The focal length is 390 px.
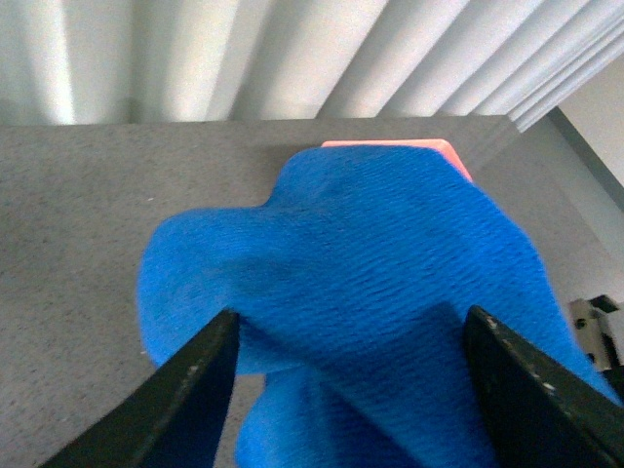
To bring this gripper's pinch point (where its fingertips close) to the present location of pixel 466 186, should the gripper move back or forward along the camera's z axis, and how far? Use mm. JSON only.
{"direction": "forward", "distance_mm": 24}

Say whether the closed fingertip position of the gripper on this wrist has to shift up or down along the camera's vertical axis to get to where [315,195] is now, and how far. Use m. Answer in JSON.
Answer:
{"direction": "up", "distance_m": 0.037}

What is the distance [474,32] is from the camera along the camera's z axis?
2.054ft

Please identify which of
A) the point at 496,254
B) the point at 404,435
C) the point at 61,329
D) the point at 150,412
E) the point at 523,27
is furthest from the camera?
the point at 523,27

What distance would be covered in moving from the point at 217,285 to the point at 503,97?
1.003m

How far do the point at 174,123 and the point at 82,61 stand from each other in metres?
0.150

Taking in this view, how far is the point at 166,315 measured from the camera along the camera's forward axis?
12.5 cm

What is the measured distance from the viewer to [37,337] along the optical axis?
0.343 m

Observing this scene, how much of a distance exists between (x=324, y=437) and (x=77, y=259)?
382 millimetres

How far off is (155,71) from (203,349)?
1.662 ft

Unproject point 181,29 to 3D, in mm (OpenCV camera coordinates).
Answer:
(-145, -233, 429)

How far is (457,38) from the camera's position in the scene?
2.093ft

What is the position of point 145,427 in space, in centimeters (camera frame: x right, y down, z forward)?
(-2.6, 2.9, 6.1)

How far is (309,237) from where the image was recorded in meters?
0.115

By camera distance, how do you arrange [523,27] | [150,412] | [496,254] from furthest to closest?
[523,27] > [496,254] > [150,412]

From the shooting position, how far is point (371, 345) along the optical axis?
0.096 meters

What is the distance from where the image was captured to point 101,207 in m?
0.434

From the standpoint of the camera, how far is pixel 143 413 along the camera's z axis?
0.064 meters

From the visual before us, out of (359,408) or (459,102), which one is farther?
(459,102)

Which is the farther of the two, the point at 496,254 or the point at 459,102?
the point at 459,102

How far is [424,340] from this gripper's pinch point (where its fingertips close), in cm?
2.0

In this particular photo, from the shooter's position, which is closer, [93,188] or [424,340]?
[424,340]

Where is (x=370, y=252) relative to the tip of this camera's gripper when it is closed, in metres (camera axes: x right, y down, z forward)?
(0.008, -0.018, 0.008)

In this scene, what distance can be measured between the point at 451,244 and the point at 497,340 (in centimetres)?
3.6

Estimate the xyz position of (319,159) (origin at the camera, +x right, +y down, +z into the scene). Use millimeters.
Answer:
(3, -31, 150)

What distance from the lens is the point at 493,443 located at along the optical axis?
8.6 cm

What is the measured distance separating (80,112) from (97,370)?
0.300 m
